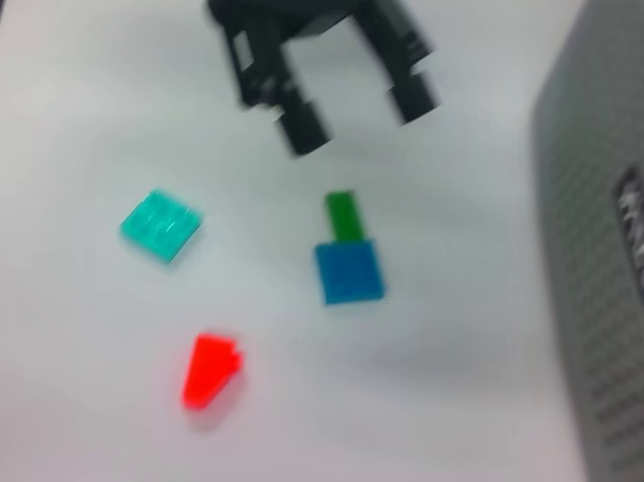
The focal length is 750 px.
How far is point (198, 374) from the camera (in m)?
0.350
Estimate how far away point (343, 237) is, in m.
0.407
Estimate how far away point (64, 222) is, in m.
0.404
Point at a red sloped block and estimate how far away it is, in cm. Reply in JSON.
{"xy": [216, 358], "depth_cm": 35.5}
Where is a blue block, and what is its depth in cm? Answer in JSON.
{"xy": [350, 277], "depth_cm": 38.7}
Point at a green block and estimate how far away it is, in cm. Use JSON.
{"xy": [343, 211], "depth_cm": 41.7}
